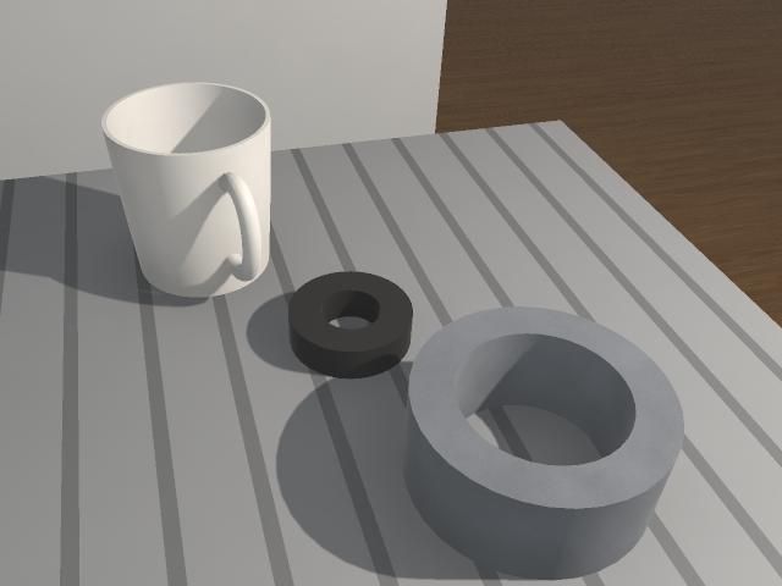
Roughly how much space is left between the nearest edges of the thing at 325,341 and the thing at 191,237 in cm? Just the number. 2.2
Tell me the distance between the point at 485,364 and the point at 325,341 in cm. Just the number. 8.2
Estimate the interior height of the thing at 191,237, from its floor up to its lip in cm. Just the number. 9.0
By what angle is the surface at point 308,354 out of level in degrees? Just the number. 90
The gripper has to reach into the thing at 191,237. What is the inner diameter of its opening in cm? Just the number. 8.2
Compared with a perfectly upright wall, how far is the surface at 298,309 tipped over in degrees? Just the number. 90
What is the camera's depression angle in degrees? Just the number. 39
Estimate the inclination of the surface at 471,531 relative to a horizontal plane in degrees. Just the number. 90
